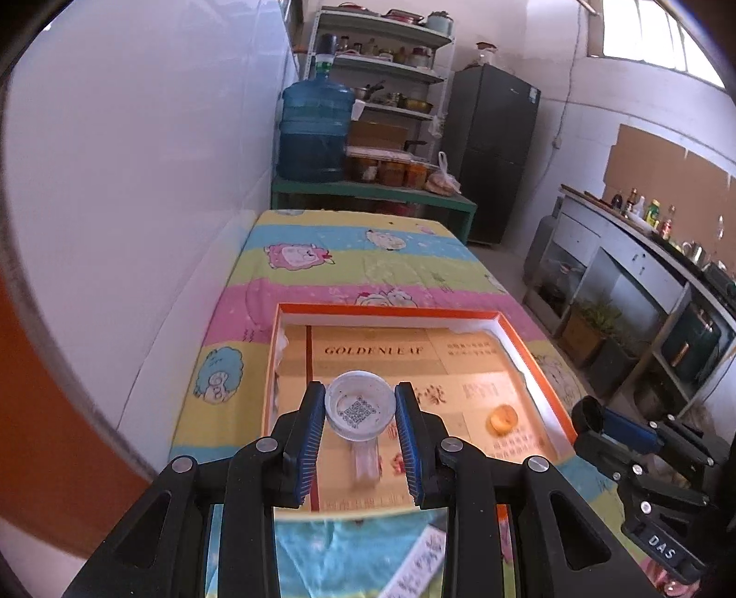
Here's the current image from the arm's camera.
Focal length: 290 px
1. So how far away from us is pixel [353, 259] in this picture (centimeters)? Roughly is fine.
It's roughly 51 centimeters from the lens.
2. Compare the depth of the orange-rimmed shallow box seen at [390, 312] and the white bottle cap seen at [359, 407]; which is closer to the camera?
That would be the white bottle cap.
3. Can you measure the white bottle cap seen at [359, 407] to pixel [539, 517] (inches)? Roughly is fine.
About 4 inches.
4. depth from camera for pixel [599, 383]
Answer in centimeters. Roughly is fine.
Around 99 centimeters.
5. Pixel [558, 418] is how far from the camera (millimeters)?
Roughly 246 millimeters.
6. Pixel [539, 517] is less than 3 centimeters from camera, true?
no
